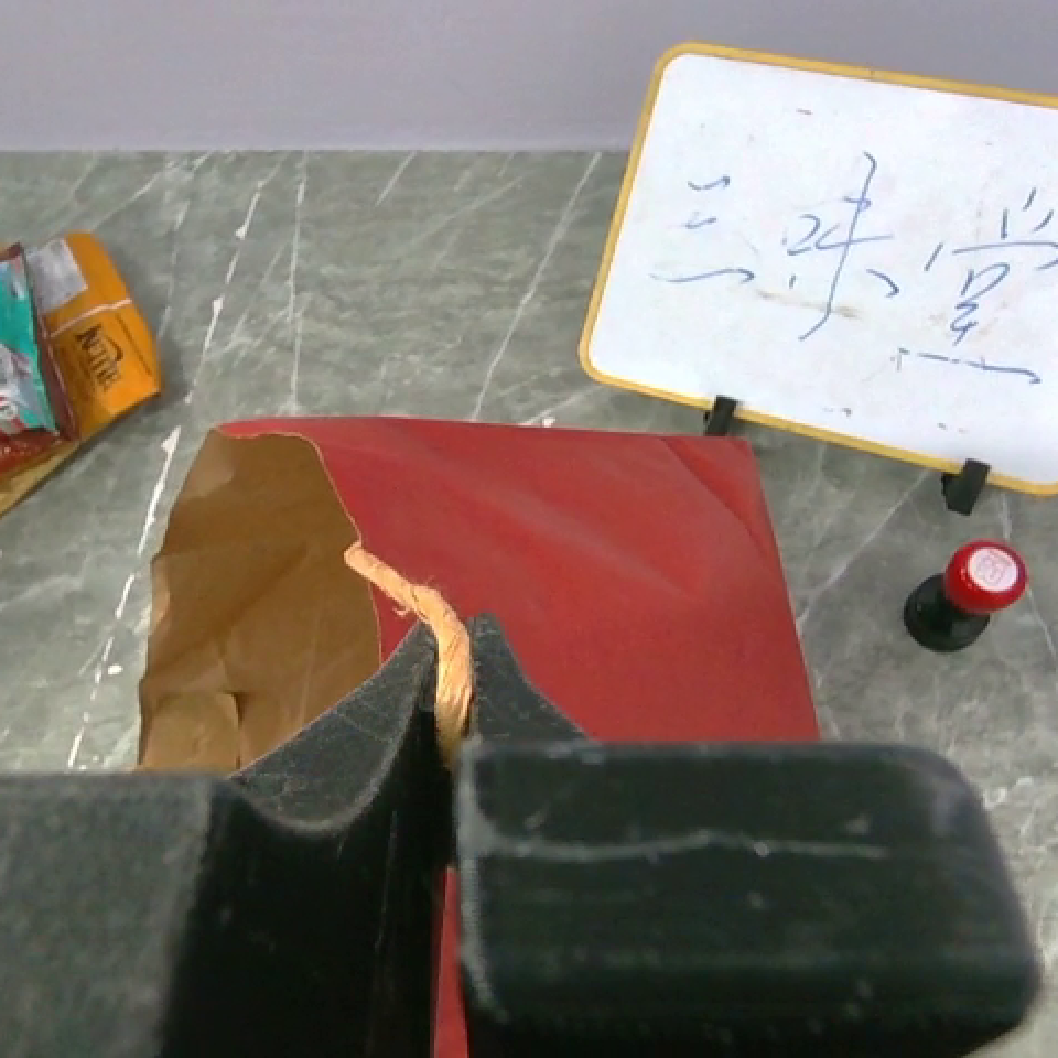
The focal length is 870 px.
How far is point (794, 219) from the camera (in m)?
0.52
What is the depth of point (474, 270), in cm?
64.1
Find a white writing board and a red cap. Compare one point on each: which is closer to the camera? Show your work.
White writing board: pixel (907, 265), depth ~ 50.1 cm
Red cap: pixel (986, 578), depth ~ 42.4 cm
Depths: 42.4 < 50.1
Closer: red cap
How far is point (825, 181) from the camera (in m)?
0.51
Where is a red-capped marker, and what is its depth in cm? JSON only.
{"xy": [951, 607], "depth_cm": 46.0}
